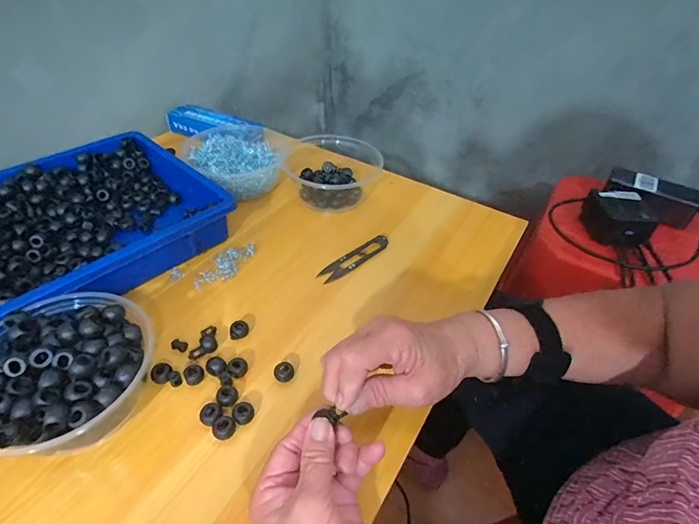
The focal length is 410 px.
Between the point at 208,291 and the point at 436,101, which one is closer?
the point at 208,291

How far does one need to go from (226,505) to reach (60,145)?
0.539m

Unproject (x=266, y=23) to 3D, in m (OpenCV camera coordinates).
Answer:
(-0.175, -0.502, 0.862)

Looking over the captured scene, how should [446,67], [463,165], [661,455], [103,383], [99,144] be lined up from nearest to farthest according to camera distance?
[661,455] → [103,383] → [99,144] → [446,67] → [463,165]

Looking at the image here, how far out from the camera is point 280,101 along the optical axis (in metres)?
0.990

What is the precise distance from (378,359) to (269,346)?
16.4cm

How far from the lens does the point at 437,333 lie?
301 millimetres

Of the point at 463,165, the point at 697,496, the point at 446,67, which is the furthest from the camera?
the point at 463,165

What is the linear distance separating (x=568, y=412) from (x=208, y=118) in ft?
2.172

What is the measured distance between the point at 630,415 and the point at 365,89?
860 millimetres

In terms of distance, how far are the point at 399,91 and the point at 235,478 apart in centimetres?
87.7

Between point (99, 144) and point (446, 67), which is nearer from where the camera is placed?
point (99, 144)

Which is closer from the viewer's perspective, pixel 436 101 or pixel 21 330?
pixel 21 330

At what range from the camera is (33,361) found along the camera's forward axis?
0.981 feet

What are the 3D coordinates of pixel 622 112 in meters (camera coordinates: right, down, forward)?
(0.518, -0.282, 0.777)

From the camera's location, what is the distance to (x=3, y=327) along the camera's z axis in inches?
12.51

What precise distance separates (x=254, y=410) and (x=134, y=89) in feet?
1.862

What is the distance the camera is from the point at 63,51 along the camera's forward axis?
21.63 inches

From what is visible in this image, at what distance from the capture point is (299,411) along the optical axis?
13.71 inches

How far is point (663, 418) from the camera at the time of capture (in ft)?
1.319

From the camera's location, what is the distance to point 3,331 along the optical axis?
0.316 metres

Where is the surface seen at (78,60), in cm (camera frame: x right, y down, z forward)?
(-37.5, -27.8, 56.8)

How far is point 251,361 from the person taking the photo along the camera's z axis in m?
0.383
